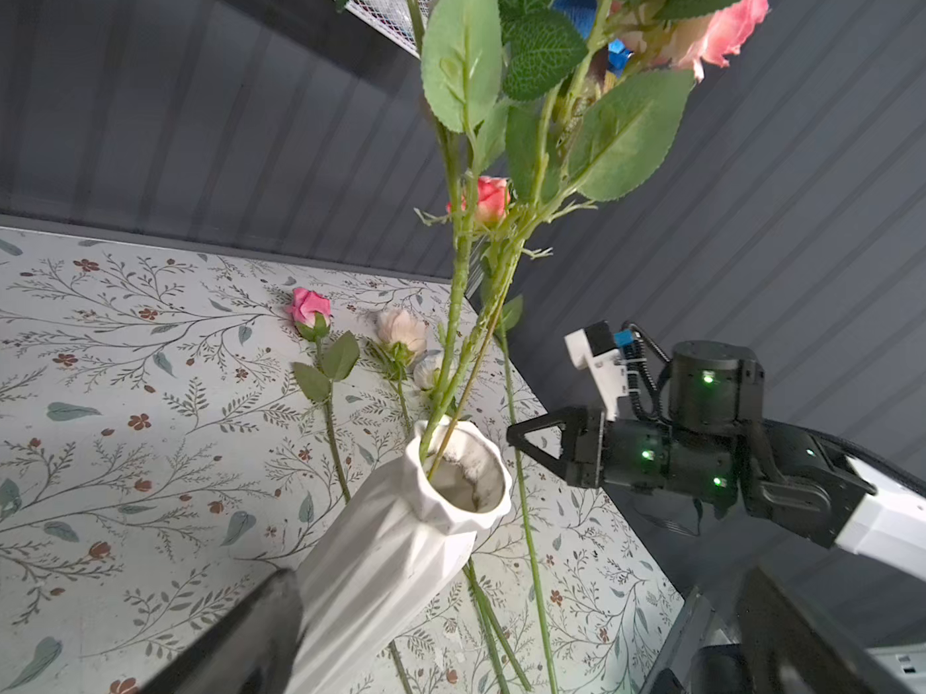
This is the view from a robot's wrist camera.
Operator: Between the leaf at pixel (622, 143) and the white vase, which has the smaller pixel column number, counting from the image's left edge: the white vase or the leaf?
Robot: The white vase
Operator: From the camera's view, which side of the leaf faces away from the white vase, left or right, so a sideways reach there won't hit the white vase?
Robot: Right
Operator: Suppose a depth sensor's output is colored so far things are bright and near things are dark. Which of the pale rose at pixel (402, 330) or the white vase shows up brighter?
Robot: The pale rose
